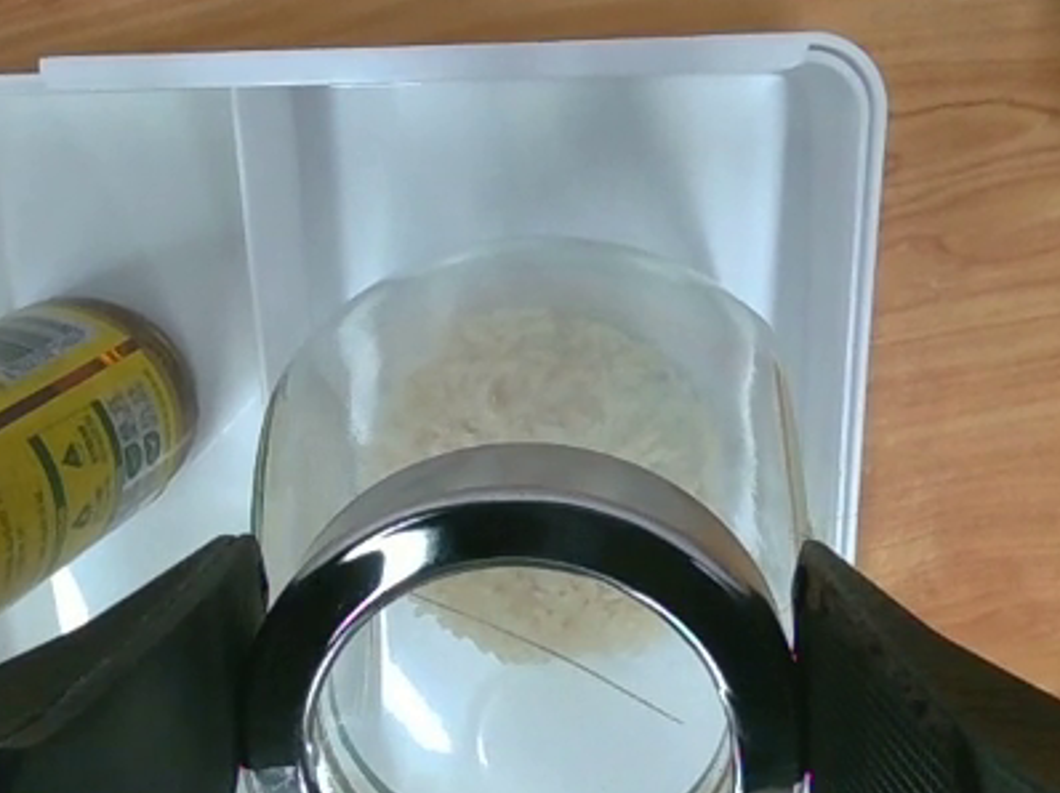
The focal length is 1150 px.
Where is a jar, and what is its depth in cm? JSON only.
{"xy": [520, 714], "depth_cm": 14.7}
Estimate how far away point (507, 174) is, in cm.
22.3
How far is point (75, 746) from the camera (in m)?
0.090
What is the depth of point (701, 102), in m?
0.219
